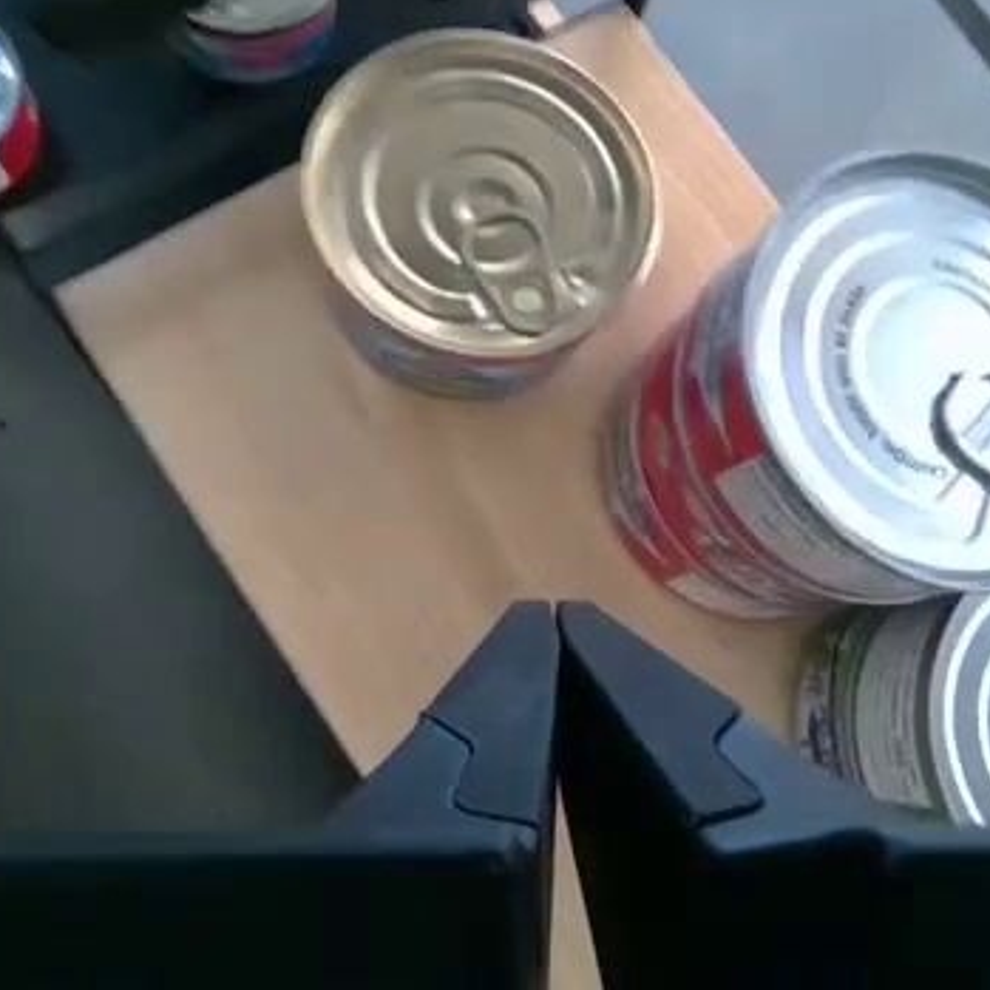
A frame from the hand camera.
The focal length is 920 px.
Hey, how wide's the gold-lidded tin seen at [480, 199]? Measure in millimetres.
Best guess: 81 mm.
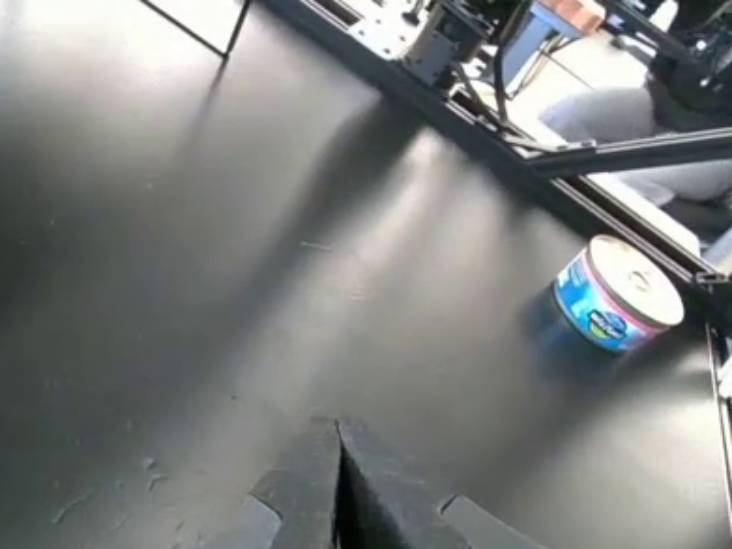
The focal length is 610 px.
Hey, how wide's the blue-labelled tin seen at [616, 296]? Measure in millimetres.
Best guess: 76 mm.
